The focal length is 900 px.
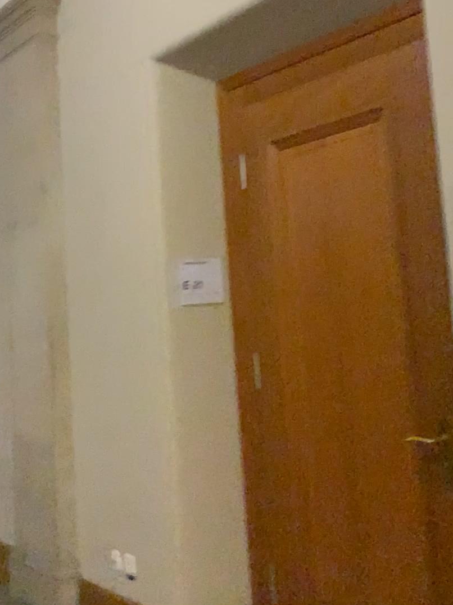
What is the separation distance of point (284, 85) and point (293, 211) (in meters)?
0.54

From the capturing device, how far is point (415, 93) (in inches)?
125

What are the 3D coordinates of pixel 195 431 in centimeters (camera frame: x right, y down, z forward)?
(-14, 56, 400)

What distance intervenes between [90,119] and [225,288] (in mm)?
1170

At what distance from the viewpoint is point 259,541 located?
403 cm

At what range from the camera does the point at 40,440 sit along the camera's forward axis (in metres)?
4.86

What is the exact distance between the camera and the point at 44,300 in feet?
15.9

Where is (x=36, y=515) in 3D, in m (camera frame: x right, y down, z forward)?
(-1.01, 1.13, 4.87)

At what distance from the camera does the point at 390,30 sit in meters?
3.25

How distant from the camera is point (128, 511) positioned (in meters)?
4.27

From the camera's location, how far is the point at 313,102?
142 inches

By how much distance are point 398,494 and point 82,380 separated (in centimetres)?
185

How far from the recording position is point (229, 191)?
405 centimetres

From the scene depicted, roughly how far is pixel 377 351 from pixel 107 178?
66.0 inches

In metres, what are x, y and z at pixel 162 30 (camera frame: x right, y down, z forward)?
(-0.28, -1.21, 3.90)

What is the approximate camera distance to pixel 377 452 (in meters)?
3.40
